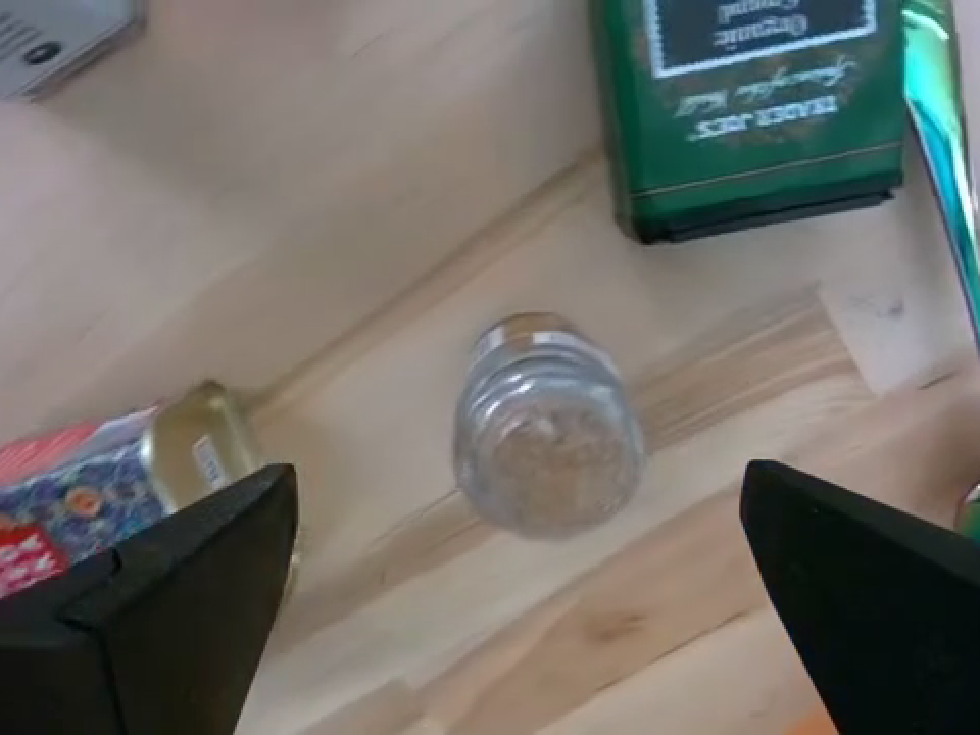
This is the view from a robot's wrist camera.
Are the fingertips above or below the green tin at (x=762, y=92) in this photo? below
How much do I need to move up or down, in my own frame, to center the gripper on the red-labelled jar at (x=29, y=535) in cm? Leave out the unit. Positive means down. 2.9
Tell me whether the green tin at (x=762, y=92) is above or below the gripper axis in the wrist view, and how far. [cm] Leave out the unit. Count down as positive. -6.3
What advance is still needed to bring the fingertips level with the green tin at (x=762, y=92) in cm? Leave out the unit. 4.4
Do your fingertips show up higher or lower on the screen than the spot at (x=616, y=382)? lower
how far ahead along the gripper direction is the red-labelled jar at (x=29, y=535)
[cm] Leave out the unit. 2.9
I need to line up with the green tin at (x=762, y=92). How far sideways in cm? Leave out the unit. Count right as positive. 4.9
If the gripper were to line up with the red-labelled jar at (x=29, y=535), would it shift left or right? left
